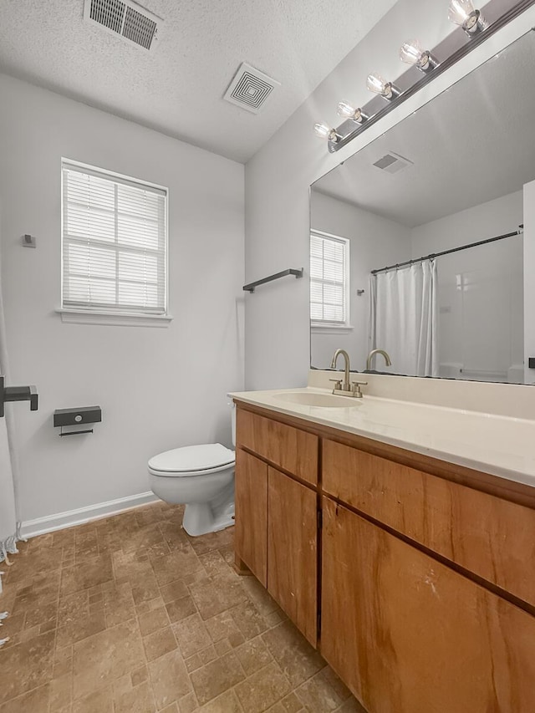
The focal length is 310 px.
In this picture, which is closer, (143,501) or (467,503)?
(467,503)

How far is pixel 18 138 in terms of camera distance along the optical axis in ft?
5.79

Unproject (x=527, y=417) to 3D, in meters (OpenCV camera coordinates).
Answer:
(0.83, 0.20, 1.01)

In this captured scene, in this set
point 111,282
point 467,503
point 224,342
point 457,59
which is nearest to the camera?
point 467,503

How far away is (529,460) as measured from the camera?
576 millimetres

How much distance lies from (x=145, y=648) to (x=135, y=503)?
109 centimetres

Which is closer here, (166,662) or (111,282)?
(166,662)

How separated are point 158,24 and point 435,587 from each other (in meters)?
2.40

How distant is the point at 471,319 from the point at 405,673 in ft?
3.56

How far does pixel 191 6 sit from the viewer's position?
142 cm

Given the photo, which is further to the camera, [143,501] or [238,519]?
[143,501]

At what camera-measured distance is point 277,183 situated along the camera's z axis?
2.17 meters

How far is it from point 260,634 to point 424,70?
225 cm

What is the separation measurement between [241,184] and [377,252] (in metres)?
1.55

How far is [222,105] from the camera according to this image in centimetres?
196

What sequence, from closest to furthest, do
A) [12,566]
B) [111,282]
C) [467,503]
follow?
[467,503] → [12,566] → [111,282]

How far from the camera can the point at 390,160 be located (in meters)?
1.46

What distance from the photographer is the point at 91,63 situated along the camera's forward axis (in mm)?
1685

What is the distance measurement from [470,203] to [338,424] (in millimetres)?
995

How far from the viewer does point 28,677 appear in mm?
1010

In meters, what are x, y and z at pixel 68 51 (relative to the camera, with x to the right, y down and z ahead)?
(-1.03, -1.57, 1.61)

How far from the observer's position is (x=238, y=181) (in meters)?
2.54

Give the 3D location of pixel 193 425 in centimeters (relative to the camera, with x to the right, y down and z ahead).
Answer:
(-55, 51, 232)
